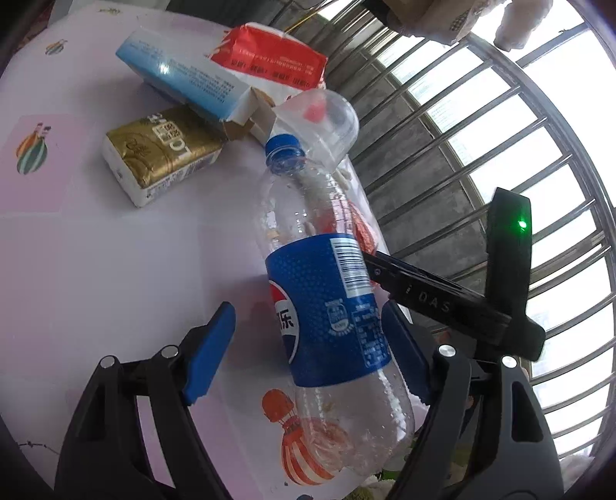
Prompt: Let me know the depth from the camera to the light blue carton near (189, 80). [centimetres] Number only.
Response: 11.4

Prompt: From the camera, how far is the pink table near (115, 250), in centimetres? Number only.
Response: 10.6

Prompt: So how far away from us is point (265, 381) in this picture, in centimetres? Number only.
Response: 13.2

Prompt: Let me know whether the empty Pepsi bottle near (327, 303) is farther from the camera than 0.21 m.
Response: No

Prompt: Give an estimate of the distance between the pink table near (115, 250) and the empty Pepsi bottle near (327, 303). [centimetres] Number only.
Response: 12.6

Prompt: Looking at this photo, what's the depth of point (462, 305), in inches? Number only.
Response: 4.4

